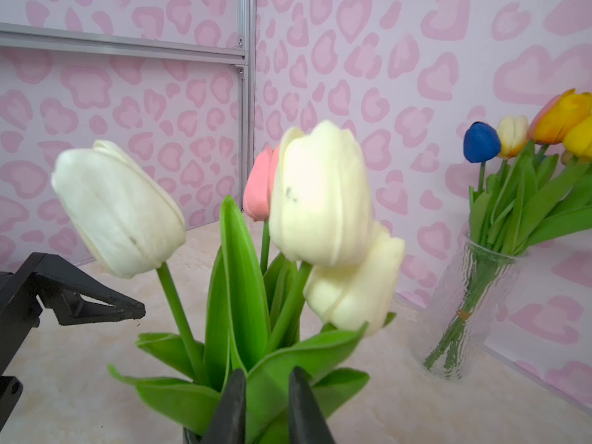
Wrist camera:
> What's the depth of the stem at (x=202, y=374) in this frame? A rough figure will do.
5 inches
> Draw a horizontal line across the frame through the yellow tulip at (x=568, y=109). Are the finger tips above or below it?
below
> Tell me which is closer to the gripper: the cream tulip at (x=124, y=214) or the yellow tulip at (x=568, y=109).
the cream tulip
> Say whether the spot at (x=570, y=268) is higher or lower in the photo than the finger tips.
higher
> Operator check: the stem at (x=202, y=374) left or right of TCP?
left
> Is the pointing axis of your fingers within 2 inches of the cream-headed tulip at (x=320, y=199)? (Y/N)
N
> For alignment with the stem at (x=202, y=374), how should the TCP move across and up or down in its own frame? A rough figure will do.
left: 1 inch / down: 1 inch
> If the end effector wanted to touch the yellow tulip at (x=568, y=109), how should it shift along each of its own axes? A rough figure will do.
right: 11 inches / up: 3 inches / forward: 8 inches
